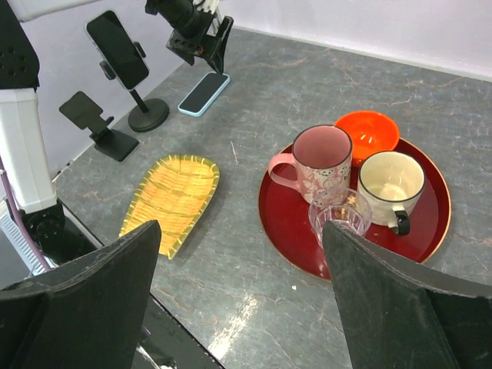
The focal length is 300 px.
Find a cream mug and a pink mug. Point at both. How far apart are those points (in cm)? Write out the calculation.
Cream mug: pixel (392, 177), depth ~ 46.8 cm
Pink mug: pixel (320, 157), depth ~ 44.5 cm
Gap in the image plane ~ 12.3 cm
Depth gap = 46.8 - 44.5 = 2.3 cm
Straight-line distance = sqrt(gap in the image plane**2 + depth gap**2) = sqrt(12.3**2 + 2.3**2) = 12.5 cm
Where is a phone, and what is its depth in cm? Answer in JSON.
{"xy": [197, 101], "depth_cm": 75.8}
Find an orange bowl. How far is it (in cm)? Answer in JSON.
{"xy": [373, 131], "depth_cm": 53.4}
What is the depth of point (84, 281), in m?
0.08
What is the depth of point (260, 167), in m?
0.61
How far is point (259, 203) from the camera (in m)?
0.53
